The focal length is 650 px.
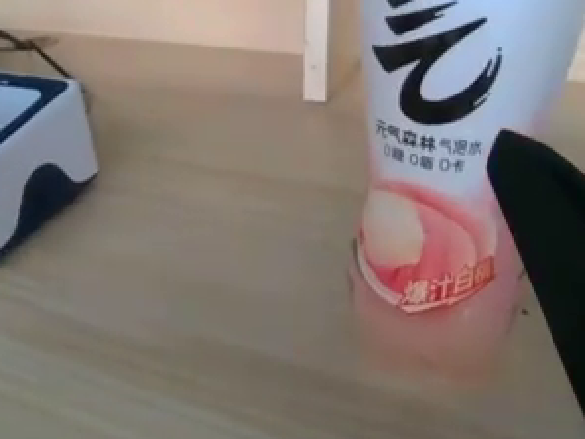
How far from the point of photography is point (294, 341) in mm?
289

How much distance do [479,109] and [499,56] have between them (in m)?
0.02

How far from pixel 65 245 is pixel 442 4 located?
0.24 metres

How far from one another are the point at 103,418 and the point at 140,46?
1.569 feet

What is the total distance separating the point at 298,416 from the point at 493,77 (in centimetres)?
14.4

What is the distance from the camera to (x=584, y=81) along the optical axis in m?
0.53

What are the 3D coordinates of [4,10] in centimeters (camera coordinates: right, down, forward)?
(-34.0, -24.7, 70.7)

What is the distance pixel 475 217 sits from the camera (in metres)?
0.23

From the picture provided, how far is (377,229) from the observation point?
0.801 feet

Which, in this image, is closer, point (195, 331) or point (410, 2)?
point (410, 2)

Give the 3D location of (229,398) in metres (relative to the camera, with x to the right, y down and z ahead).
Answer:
(-0.026, 0.072, 0.262)

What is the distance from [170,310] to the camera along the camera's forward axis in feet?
0.99

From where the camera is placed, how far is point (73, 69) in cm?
58.9

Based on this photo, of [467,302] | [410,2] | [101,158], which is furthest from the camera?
[101,158]

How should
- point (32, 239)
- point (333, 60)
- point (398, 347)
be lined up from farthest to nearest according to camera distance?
point (333, 60) → point (32, 239) → point (398, 347)

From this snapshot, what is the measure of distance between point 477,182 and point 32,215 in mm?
244

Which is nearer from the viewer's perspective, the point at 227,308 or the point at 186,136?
the point at 227,308

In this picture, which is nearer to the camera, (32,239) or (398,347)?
(398,347)

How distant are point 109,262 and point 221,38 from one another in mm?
358

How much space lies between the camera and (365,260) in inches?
10.11

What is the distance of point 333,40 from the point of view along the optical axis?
498 mm

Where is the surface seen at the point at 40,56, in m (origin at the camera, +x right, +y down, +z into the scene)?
(-0.260, -0.168, 0.624)

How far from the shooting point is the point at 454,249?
23.3cm
